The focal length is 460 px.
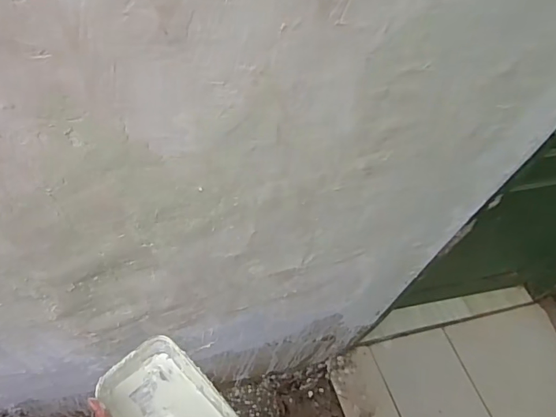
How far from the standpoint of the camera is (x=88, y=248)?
66.8cm

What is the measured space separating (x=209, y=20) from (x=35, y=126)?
212 mm

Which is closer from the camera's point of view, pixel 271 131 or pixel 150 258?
pixel 271 131

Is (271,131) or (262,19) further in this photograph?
(271,131)

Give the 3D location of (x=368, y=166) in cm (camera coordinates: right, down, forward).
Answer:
(13.7, -6.3, 76.3)

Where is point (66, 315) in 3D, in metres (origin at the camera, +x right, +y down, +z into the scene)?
(-0.408, 0.207, 0.813)

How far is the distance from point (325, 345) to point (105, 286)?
0.984 meters

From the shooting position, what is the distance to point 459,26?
58.5cm

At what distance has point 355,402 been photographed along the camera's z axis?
1.743 m

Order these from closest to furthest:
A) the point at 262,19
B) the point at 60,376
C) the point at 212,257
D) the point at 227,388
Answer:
1. the point at 262,19
2. the point at 212,257
3. the point at 60,376
4. the point at 227,388

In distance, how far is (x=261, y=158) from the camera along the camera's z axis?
2.119ft

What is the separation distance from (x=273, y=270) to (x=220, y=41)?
57.7 cm

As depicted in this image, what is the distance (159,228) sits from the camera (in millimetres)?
691

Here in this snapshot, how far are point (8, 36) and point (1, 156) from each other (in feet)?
0.477

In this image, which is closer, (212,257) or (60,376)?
(212,257)

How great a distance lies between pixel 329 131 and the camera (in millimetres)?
659

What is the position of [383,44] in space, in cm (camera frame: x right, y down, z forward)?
(11.5, -18.5, 56.7)

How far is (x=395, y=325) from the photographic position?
1.952 metres

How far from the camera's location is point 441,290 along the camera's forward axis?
203.0 centimetres

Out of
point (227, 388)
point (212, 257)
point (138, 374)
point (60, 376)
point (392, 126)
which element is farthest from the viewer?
point (227, 388)

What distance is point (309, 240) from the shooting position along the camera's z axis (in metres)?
0.909

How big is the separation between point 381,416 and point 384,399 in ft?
0.212

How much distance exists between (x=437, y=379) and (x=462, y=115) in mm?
1395
